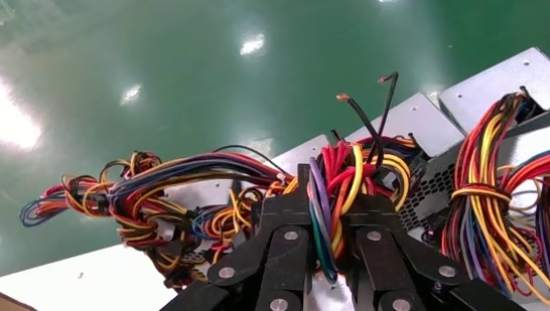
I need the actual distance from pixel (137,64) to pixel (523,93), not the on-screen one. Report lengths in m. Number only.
2.06
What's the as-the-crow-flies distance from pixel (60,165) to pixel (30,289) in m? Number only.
1.40
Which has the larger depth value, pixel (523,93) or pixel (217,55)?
pixel (217,55)
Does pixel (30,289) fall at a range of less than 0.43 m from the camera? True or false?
False
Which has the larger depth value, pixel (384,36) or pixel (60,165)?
pixel (60,165)
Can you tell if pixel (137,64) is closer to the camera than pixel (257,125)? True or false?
False
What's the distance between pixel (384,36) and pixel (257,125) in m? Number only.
0.57
